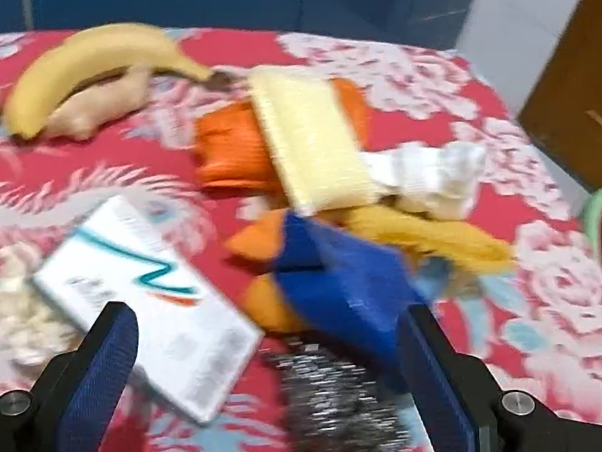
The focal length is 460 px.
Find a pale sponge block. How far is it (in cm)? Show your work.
Location: (311, 148)
Opposite edges: (282, 67), (339, 209)
Size in the image = sqrt((339 - 282)^2 + (209 - 67)^2) = 153 px
Physical size: about 8.6 cm
Distance = focal length * physical size / size in the image = 460 * 8.6 / 153 = 25.9 cm
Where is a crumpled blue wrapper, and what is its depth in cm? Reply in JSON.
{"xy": [342, 284], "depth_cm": 17.3}
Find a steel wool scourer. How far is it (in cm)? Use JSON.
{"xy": [342, 418], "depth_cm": 15.7}
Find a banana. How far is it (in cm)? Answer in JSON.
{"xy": [86, 67], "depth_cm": 30.1}
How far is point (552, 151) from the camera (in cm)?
125.6
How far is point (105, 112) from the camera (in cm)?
28.3
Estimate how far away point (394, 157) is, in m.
0.27
